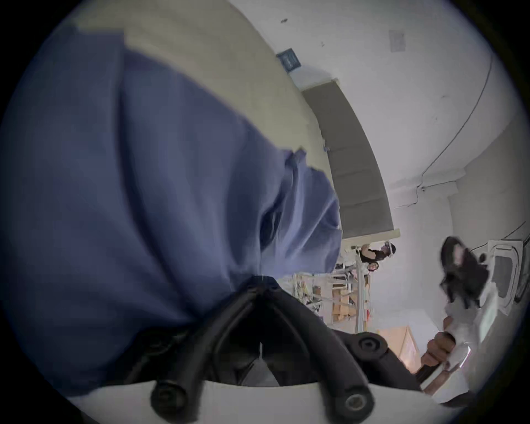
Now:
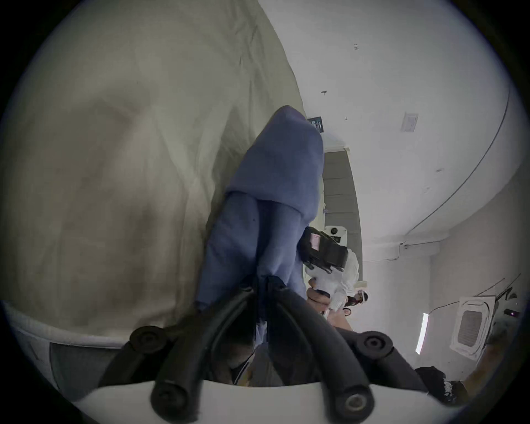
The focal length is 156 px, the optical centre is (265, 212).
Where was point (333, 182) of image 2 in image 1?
[328, 116]
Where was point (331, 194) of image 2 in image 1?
[329, 128]
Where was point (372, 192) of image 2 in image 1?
[378, 130]
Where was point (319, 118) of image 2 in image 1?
[290, 51]
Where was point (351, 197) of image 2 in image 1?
[355, 128]
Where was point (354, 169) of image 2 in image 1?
[351, 103]
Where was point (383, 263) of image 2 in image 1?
[403, 209]
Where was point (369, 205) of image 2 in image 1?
[377, 146]
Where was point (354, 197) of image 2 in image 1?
[358, 127]
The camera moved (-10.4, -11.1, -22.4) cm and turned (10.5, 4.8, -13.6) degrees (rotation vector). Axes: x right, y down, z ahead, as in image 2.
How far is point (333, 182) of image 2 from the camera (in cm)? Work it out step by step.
Match in image 1: (328, 116)
Lens distortion: too large to triangulate
Estimated depth ≈ 118.3 cm
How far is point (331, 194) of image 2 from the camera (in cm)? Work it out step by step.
Match in image 1: (329, 128)
Lens distortion: too large to triangulate
Estimated depth ≈ 114.5 cm
